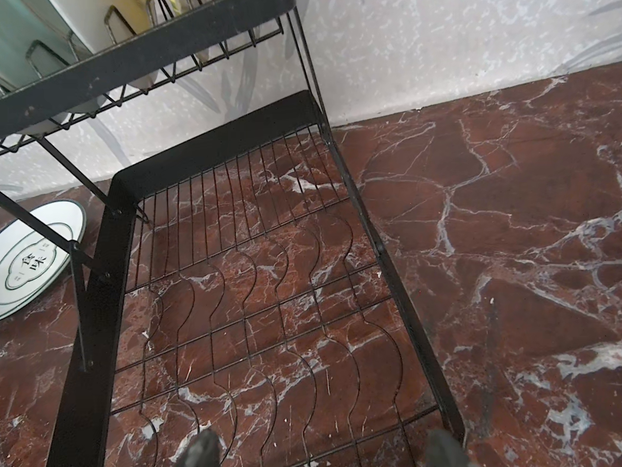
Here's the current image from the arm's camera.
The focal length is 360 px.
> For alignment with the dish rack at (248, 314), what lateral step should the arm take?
Left by 7.8 cm.
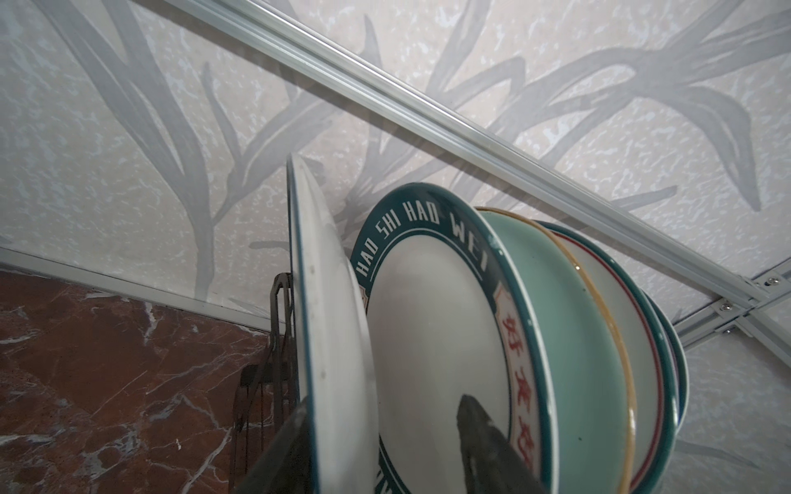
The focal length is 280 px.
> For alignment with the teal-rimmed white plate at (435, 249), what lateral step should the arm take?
Right by 2.6 cm.
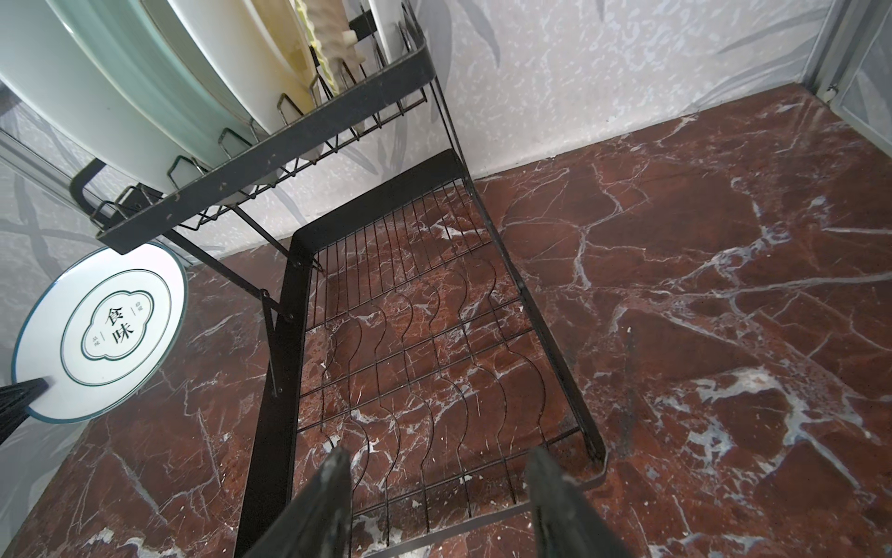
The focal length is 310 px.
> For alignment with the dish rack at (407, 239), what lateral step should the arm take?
Left by 4.9 cm.
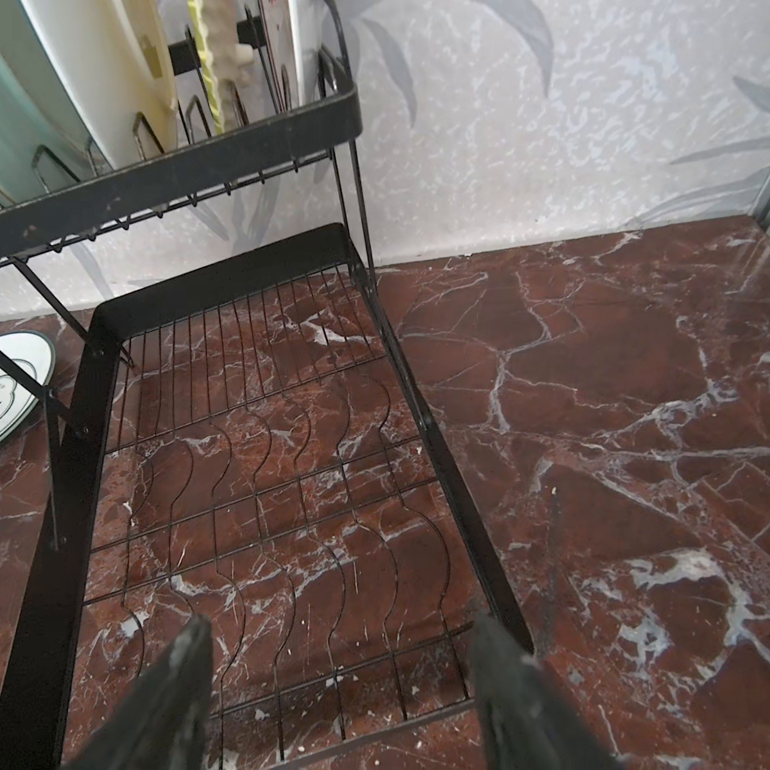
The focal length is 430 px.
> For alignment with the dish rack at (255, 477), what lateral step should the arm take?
Left by 7.5 cm.
